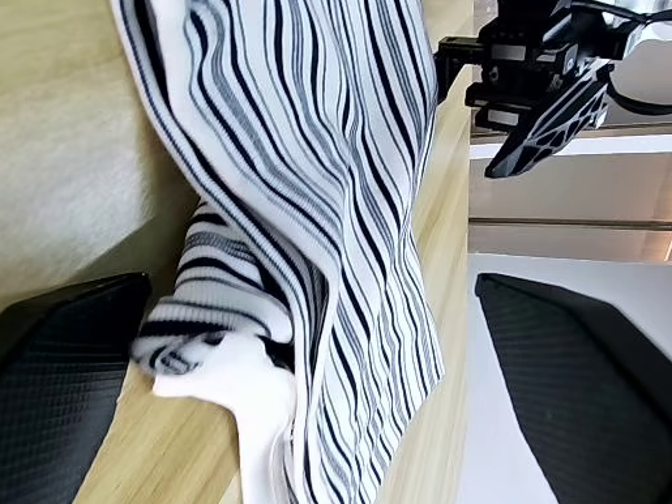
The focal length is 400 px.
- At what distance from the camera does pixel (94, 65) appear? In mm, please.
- 82 millimetres
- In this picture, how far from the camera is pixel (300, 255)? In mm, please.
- 106 millimetres
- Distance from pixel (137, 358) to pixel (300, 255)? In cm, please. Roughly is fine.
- 5 centimetres
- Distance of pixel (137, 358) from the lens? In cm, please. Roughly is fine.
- 8 centimetres
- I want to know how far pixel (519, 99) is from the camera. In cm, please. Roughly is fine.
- 28 centimetres
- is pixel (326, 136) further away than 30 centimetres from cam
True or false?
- False
